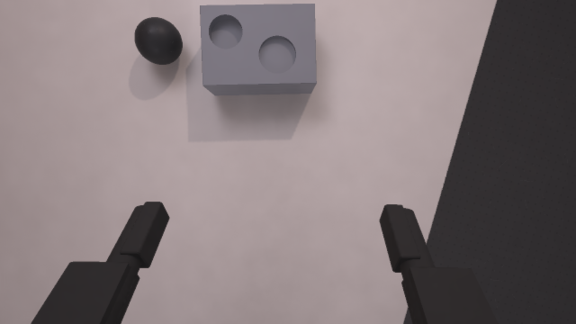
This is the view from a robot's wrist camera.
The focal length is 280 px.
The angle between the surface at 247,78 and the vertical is 90 deg.
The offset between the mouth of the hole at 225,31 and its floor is 1 centimeter.
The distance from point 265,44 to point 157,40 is 9 centimeters.
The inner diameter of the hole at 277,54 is 3 centimeters.
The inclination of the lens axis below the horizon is 87 deg.
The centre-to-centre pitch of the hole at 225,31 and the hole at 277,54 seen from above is 5 centimeters.
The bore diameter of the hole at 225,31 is 3 centimeters.
